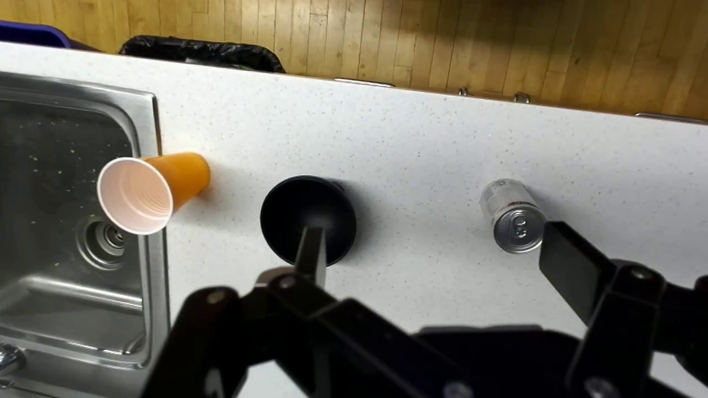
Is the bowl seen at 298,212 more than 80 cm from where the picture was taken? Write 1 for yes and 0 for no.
0
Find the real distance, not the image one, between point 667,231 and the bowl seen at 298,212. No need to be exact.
46 cm
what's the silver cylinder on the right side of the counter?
a drink can
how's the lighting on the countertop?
The countertop is brightly lit, with soft shadows beside the objects.
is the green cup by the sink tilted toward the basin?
the cup is orange, not green
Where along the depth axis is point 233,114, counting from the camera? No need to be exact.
53 cm
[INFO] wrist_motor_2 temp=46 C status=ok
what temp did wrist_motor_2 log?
46 C
